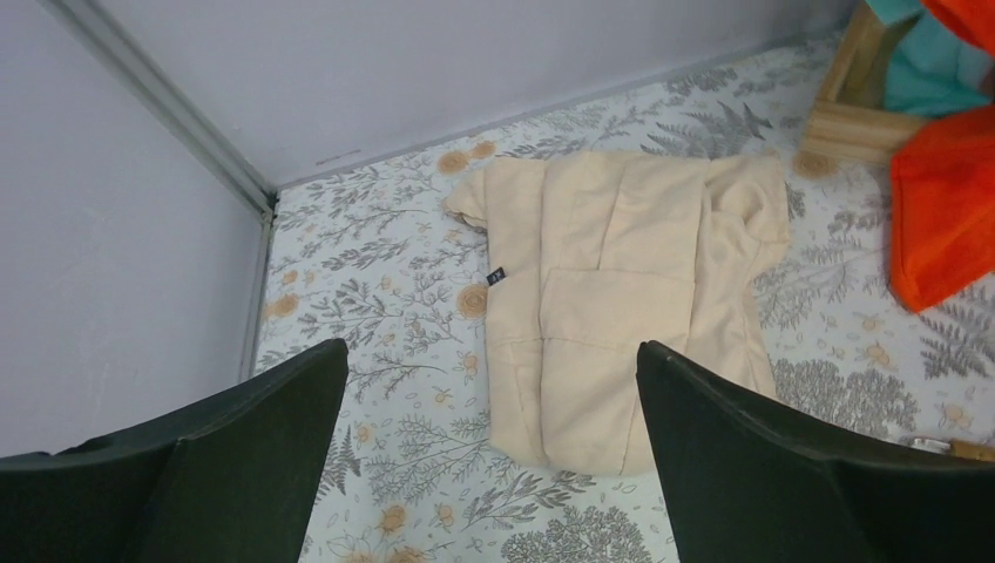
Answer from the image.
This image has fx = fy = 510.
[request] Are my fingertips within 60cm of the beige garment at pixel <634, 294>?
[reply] yes
